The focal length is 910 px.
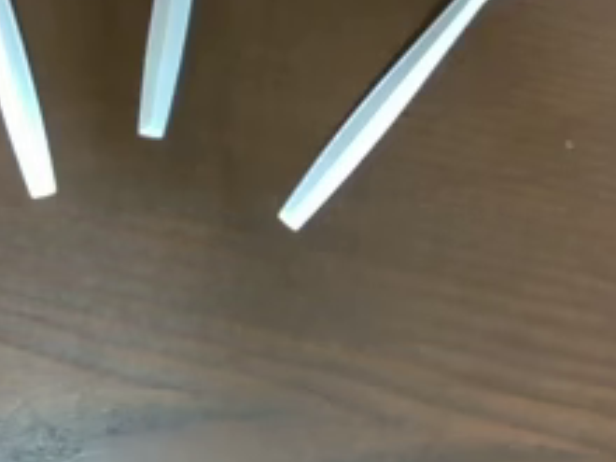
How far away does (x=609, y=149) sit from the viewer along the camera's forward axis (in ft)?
1.01

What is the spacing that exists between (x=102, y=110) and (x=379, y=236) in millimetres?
96

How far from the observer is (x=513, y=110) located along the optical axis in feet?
0.99

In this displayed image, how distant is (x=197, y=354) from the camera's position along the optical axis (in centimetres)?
28.5

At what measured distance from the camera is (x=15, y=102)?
274 mm

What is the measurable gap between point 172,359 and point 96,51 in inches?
3.90

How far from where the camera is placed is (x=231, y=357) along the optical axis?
28.7cm

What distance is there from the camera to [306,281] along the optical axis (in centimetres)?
29.0

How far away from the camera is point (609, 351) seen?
307 millimetres

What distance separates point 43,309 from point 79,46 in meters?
0.08

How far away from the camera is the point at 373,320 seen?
294 millimetres

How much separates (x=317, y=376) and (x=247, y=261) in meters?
0.04

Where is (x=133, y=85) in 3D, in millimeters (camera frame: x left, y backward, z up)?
(55, -282, 46)

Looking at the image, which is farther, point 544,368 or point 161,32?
point 544,368

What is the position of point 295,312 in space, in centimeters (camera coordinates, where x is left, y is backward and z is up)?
(0.5, -29.0, -2.5)

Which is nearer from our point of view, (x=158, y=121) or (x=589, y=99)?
(x=158, y=121)

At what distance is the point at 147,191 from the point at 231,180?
0.087ft

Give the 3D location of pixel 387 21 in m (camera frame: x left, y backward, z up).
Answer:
(-0.025, -0.295, 0.068)

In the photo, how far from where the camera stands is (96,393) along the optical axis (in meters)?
0.28
